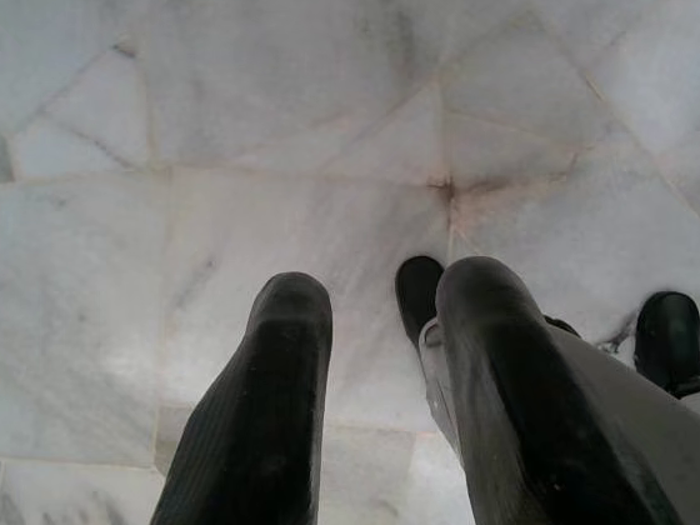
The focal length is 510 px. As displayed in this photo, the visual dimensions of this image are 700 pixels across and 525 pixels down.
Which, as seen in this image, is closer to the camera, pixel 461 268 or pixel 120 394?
pixel 461 268

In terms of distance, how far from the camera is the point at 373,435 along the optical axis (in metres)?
0.665

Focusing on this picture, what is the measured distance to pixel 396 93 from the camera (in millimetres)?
646

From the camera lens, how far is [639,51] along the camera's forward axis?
627 millimetres

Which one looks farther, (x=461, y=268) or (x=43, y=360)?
(x=43, y=360)

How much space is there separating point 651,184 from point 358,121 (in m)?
0.374

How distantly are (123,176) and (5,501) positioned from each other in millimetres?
480

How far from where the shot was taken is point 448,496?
66.1 centimetres

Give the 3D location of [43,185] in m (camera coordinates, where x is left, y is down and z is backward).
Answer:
(0.414, -0.104, -0.686)

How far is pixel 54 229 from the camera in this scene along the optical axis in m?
0.687

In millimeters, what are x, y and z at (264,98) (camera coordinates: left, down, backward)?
(110, -211, -659)

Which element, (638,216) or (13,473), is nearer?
(638,216)

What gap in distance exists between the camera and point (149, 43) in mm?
668

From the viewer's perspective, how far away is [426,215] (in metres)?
0.649

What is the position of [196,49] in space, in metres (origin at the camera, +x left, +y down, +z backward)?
(0.198, -0.276, -0.663)

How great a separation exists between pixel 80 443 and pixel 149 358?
15.6 cm

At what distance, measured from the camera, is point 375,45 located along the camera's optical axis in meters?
0.647

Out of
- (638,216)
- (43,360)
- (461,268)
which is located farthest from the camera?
(43,360)

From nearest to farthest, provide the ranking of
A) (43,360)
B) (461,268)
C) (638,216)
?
(461,268)
(638,216)
(43,360)

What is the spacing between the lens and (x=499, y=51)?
63.7cm

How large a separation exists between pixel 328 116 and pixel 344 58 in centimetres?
7.7

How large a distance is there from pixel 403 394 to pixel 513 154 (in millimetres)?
336

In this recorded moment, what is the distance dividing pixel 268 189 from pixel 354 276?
15.9 centimetres
